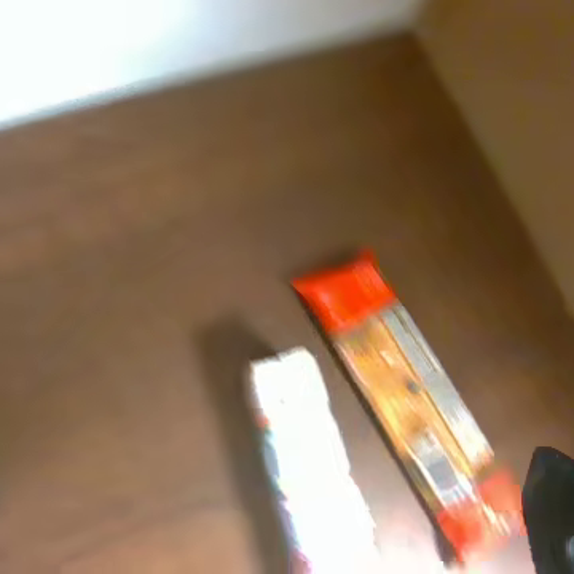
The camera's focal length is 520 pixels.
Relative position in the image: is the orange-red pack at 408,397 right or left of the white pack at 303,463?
Right.

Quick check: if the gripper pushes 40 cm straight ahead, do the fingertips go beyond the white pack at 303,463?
Yes.

